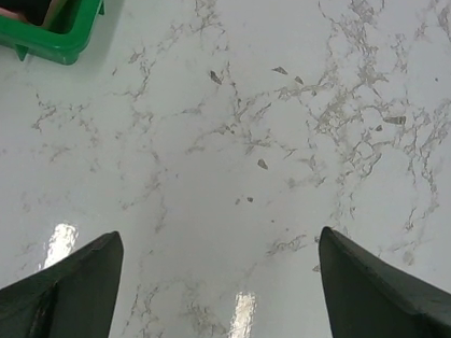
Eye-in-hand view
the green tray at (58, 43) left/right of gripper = left
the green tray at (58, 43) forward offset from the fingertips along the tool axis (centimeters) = 17.5
